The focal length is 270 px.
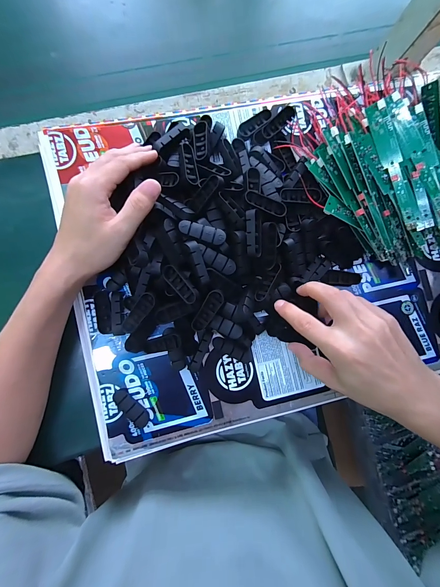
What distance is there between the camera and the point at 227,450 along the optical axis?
1.330ft

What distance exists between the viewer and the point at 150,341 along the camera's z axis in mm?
289

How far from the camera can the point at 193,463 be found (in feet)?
1.244

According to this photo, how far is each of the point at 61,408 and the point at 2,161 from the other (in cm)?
29.4

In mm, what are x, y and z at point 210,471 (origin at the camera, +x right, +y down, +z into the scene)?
(-13, 247, 369)

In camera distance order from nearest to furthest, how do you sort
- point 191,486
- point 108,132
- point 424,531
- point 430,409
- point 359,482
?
1. point 430,409
2. point 108,132
3. point 191,486
4. point 424,531
5. point 359,482

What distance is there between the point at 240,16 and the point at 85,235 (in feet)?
2.387

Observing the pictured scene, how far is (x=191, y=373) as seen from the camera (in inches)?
12.00

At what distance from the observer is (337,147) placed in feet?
0.969

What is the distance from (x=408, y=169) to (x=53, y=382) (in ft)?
1.506

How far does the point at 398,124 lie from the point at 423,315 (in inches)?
8.90

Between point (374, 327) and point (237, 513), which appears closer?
point (374, 327)

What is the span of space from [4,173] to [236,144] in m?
0.277

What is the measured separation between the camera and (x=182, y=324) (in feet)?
0.930

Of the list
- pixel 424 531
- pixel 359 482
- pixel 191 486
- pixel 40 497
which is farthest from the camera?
pixel 359 482

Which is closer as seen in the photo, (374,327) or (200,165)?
(374,327)

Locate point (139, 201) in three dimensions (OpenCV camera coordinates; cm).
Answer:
(-7.5, -8.6, 24.9)

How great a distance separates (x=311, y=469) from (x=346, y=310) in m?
0.254

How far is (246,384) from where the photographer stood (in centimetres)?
31.0

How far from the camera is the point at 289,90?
35.4 cm

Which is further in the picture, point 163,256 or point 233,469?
point 233,469

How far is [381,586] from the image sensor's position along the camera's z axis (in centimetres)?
23.2

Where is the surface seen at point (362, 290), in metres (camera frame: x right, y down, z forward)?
(0.178, -0.004, 0.332)
